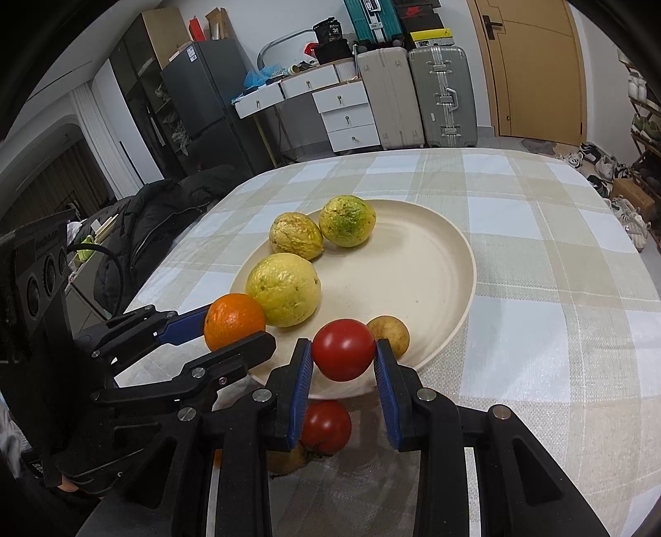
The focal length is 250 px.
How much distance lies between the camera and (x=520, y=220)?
0.21m

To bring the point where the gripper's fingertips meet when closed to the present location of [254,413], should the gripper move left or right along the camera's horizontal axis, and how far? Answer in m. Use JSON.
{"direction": "left", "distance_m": 0.028}

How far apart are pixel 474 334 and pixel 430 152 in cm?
34.7

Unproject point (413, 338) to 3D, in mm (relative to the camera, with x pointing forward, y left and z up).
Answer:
(160, -47, -35)

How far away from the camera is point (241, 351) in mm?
125

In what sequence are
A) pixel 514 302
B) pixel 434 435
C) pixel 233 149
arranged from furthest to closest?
pixel 233 149
pixel 514 302
pixel 434 435

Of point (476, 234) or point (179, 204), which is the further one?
point (179, 204)

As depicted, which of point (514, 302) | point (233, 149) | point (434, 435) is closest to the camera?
point (434, 435)

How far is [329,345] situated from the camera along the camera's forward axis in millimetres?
113

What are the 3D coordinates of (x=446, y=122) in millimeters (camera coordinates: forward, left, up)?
(1317, -687, 1077)

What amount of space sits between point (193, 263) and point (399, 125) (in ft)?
5.31

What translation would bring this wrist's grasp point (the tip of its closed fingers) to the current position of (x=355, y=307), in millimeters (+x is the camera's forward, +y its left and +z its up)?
(64, -9, 20)

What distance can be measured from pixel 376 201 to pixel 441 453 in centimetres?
23.5

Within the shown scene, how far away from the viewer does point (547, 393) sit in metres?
0.11

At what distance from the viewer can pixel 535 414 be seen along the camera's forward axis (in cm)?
10.1

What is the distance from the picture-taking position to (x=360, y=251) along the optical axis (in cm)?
23.3

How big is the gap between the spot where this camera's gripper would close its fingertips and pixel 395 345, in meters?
0.03

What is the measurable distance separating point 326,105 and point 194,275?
164.3cm

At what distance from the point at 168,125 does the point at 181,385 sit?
2839 millimetres

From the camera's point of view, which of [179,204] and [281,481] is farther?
[179,204]

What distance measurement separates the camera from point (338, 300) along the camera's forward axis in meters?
0.20

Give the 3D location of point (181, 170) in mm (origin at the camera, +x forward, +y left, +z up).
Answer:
(2115, 1733, 1240)

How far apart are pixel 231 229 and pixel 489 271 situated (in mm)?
356

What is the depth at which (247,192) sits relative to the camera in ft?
1.57

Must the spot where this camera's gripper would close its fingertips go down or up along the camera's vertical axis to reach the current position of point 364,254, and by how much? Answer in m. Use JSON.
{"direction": "up", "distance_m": 0.065}

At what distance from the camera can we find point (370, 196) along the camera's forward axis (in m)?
0.31

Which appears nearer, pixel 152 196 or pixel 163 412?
pixel 163 412
